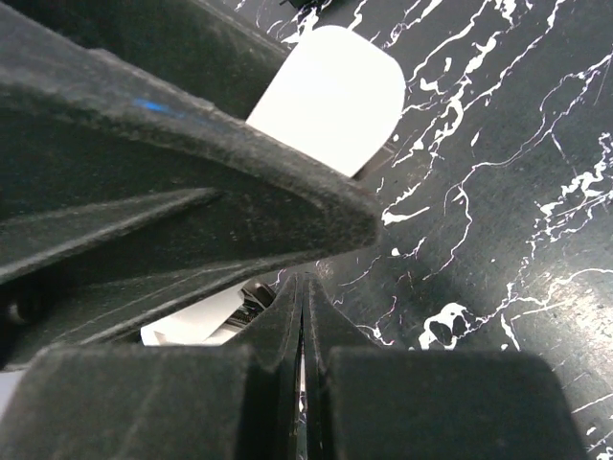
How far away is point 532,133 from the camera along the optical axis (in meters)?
0.240

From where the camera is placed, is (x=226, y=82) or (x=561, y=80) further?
(x=561, y=80)

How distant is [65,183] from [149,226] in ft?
0.048

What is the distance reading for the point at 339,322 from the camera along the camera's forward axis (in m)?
0.096

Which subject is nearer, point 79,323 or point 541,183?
point 79,323

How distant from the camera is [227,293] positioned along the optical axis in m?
0.109

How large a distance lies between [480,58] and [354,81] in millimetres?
259

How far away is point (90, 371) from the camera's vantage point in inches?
1.26

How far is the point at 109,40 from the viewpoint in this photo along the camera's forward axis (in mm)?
78

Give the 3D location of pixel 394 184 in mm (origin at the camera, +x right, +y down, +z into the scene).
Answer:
(66, -37, 283)

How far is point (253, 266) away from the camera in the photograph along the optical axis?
0.256 feet

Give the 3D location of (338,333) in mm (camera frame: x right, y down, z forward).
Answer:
(7, 23, 87)

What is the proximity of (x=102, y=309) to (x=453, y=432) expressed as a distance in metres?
0.070

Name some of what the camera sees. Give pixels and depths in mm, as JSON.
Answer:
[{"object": "stapler", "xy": [330, 96], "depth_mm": 65}]

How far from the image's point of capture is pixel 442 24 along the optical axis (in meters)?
0.296

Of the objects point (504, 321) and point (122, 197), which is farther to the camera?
point (504, 321)

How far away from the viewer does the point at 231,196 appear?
2.52 inches

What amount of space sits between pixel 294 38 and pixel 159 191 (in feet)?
1.231
